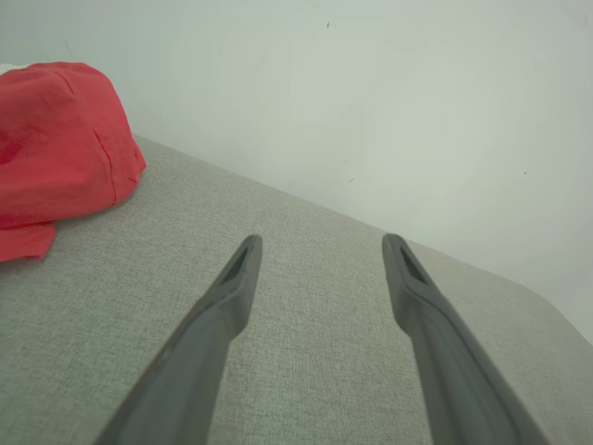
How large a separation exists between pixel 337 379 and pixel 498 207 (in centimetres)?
68.9

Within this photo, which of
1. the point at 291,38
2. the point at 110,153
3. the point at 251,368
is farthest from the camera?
the point at 291,38

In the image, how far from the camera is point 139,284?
205 millimetres

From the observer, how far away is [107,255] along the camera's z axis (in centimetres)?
21.4

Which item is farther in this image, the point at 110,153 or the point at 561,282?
the point at 561,282

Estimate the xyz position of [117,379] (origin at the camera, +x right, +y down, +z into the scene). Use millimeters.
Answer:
(-94, 83, 157)

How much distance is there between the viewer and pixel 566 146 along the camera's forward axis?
0.618 meters

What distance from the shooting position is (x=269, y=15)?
51.8 centimetres

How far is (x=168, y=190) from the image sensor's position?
31.0cm

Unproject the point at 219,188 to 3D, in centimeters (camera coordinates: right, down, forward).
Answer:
(-9.0, -4.0, 36.1)

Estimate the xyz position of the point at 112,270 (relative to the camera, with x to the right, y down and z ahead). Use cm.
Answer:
(-12.4, 3.3, 20.7)

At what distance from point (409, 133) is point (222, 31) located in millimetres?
396

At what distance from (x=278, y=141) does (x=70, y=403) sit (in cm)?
54.3

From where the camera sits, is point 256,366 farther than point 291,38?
No

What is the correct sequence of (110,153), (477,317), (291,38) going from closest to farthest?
(110,153)
(477,317)
(291,38)

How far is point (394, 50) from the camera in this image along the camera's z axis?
0.540 meters

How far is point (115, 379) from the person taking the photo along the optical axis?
15.6 centimetres

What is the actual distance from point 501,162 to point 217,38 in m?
0.633

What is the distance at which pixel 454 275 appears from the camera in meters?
0.431

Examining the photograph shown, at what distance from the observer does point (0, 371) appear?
14.0 cm

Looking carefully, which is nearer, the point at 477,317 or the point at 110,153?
the point at 110,153

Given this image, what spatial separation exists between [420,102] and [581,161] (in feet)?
1.411

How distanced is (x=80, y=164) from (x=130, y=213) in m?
0.055
